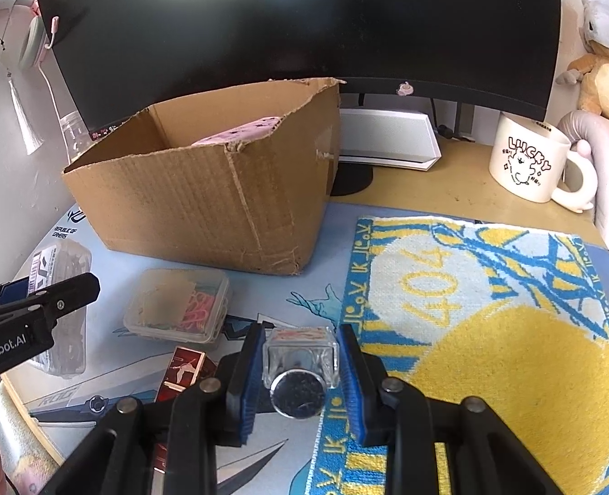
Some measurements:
**Which one is farther, camera-wise: the spot at (218, 423) or the spot at (169, 104)?**
The spot at (169, 104)

**How far is the spot at (485, 355) located from the spot at (255, 452)? Round it.**
15 centimetres

**Distance, the spot at (218, 423) to the spot at (147, 169)? Round it.**
14 centimetres

**Please report the distance between the lens and the spot at (391, 366). Round it.**
14 centimetres

**From where the camera stands, is the spot at (256, 249) or the spot at (255, 452) closer?**
The spot at (255, 452)

